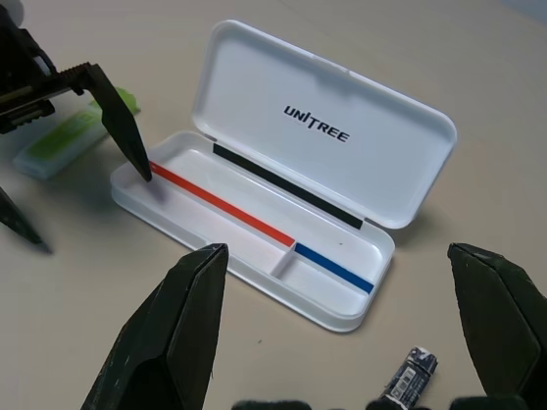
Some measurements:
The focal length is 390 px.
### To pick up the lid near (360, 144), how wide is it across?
8.8 centimetres

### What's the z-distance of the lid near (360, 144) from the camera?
27.9 centimetres

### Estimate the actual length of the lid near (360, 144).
18.5 centimetres

